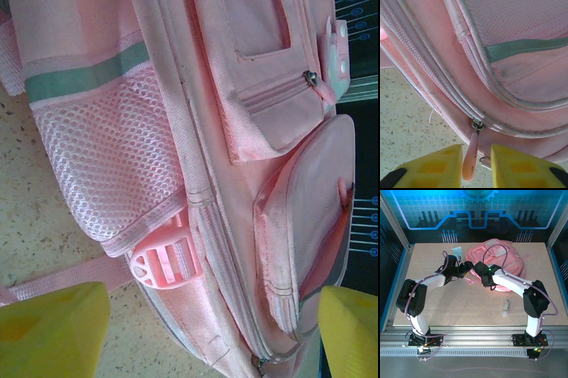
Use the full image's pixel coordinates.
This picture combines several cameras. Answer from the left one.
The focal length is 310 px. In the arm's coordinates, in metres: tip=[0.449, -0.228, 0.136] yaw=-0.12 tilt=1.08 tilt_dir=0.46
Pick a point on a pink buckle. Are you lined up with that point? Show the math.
Pink buckle: at (166, 260)
Spot straight below the gripper: (19, 257)
Error right in the image: about 0.043 m
Error up in the image: about -0.001 m
Image right, in the arm's axes = (cos(yaw), sin(yaw)) = (cos(-0.12), sin(-0.12)) = (0.993, -0.120)
Image up, in the arm's axes = (-sin(yaw), cos(yaw)) = (0.120, 0.993)
Move = error right * image right + error up * image up = 0.043 * (0.993, -0.120) + (-0.001) * (0.120, 0.993) = (0.043, -0.006) m
Goal = tip + move = (0.449, -0.228) + (0.043, -0.006) = (0.492, -0.234) m
Distance to move = sqrt(0.043^2 + (-0.006)^2) = 0.043 m
Lined up (within 0.02 m)? 0.043 >= 0.02, so no
